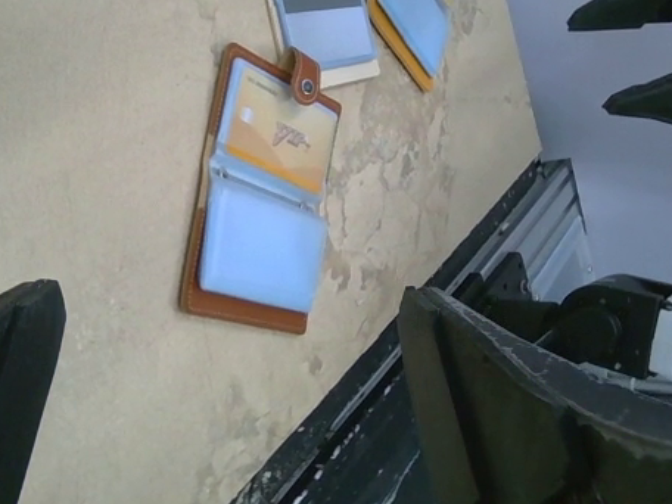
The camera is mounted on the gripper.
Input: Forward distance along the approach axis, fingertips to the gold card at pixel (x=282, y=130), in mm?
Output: Roughly 211 millimetres
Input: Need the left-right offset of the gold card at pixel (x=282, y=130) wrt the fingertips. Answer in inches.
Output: Right 0.8 inches
